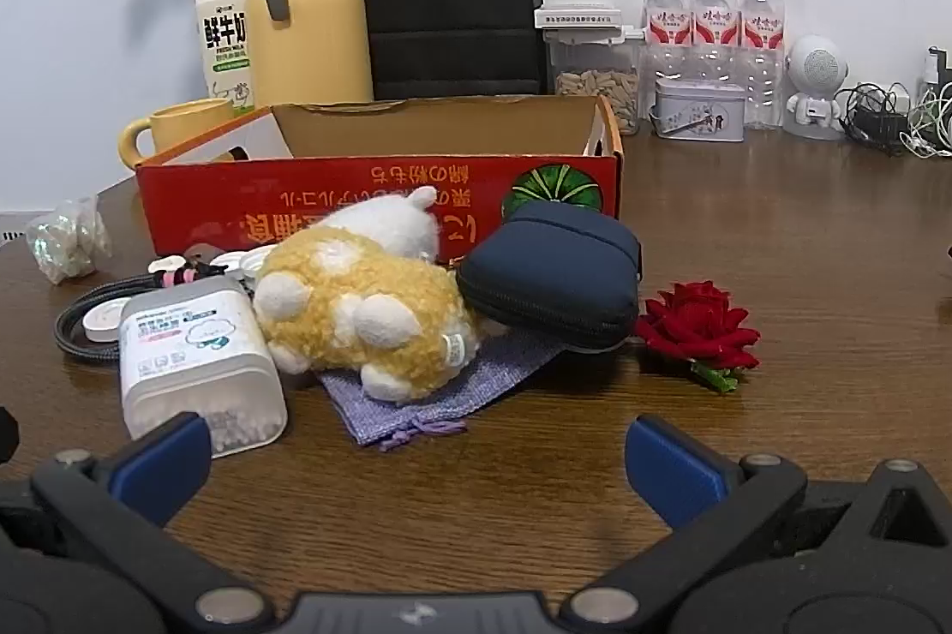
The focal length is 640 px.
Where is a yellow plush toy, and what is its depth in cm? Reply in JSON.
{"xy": [335, 301], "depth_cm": 25.3}
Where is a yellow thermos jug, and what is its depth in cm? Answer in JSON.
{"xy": [307, 14], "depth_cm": 62.9}
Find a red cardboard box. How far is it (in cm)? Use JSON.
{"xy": [269, 173], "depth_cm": 39.6}
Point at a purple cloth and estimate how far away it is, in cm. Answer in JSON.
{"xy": [506, 359], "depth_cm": 27.1}
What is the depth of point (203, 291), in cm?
28.2
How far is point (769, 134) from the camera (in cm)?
69.6
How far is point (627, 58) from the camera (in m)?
0.671
